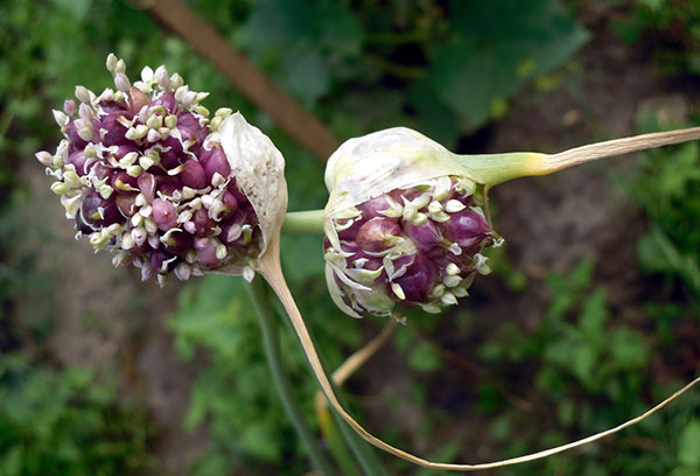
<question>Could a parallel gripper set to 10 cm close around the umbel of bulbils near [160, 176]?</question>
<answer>yes</answer>
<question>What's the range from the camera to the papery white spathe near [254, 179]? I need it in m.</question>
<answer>It's about 0.207 m away.</answer>
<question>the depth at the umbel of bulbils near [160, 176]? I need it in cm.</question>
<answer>That's 20.5 cm.</answer>
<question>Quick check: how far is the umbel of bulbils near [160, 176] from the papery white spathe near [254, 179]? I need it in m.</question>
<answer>~0.019 m</answer>
